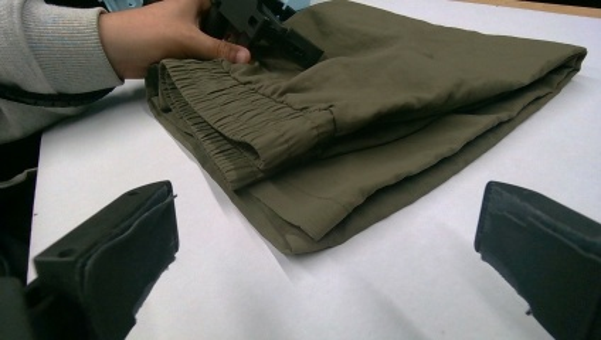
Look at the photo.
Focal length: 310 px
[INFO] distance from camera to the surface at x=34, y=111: 10.9in
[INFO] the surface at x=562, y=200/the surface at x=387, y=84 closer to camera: the surface at x=562, y=200
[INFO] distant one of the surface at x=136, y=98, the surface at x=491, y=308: the surface at x=136, y=98
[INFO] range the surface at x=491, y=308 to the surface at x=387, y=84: 5.4in
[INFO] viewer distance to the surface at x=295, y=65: 11.1in
